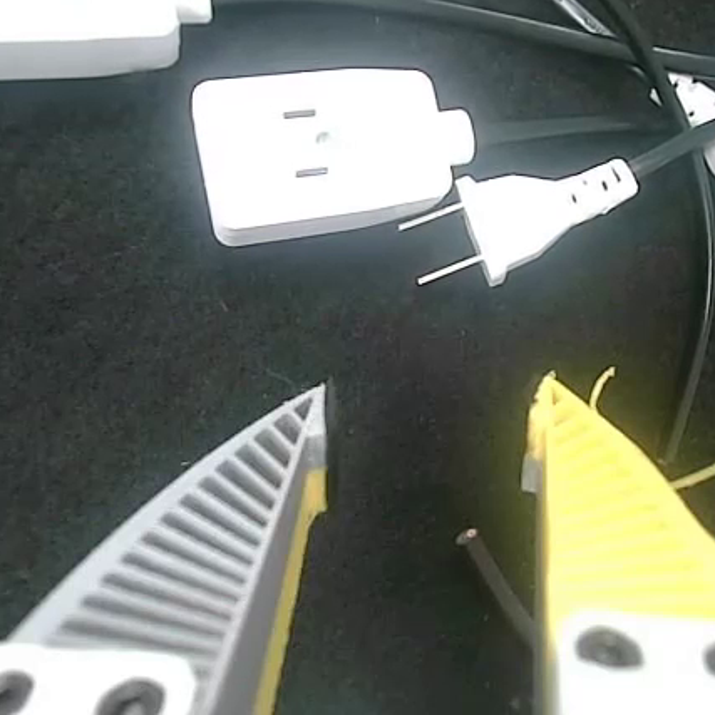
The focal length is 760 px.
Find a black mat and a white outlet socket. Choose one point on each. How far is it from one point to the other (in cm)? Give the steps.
Black mat: pixel (51, 412), depth ≈ 15.4 cm
White outlet socket: pixel (318, 151), depth ≈ 15.0 cm
Gap across the image ≈ 7.5 cm
Depth gap = 15.4 − 15.0 = 0.4 cm
Distance = √(gap across the image² + depth gap²) = √(7.5² + 0.4²) = 7.5 cm
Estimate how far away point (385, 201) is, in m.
0.152
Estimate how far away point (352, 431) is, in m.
0.165
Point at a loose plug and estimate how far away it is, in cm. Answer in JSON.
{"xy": [528, 220], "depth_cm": 16.4}
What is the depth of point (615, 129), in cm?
18.3
